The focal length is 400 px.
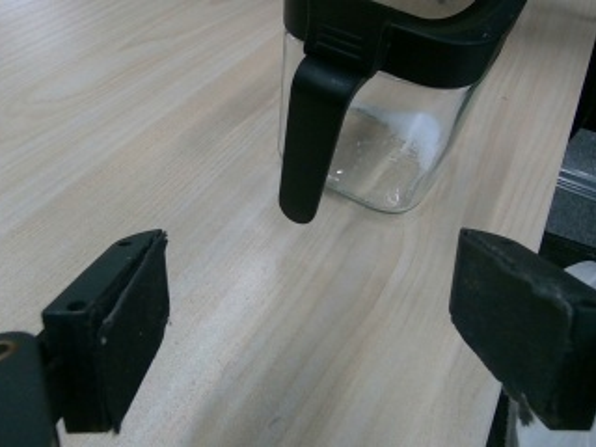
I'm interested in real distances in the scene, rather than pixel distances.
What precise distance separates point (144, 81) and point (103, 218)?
10.6 centimetres

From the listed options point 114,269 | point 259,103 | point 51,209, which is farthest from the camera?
point 259,103

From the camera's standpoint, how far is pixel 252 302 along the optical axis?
0.509 feet

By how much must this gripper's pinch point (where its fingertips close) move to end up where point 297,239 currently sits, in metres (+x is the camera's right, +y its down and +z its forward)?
(-0.006, 0.000, 0.063)

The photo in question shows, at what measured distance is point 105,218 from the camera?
17.3 centimetres

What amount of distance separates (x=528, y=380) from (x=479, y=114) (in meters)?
0.20

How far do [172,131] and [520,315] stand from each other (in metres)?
0.18

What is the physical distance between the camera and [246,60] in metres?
0.26

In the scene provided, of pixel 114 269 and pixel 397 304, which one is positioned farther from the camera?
pixel 397 304

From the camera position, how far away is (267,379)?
0.14m

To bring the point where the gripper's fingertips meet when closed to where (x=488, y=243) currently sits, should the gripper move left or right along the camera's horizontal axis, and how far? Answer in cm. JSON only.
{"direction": "right", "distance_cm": 3.8}

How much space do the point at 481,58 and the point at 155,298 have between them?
0.12m

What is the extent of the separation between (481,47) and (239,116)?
0.438ft

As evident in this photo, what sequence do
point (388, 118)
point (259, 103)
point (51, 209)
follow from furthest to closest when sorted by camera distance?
point (259, 103) → point (51, 209) → point (388, 118)

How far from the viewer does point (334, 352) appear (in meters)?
0.15

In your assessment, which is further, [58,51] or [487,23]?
[58,51]

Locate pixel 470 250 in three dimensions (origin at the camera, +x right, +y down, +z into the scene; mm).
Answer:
(40, 6, 95)

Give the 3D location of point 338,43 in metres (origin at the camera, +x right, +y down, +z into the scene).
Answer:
(0.012, -0.053, 0.119)

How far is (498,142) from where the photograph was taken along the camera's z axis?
227mm

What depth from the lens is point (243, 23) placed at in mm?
289

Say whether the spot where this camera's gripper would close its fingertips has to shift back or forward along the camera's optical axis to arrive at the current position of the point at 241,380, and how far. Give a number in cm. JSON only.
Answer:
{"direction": "forward", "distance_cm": 2.4}

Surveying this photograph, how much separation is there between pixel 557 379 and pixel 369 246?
4.27 inches

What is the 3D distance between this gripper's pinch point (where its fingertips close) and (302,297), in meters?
0.05

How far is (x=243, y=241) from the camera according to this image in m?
0.17

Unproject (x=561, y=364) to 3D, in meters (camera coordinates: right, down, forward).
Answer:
(0.044, 0.024, 0.069)

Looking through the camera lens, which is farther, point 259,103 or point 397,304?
point 259,103

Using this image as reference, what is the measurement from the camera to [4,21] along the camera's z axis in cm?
26.8
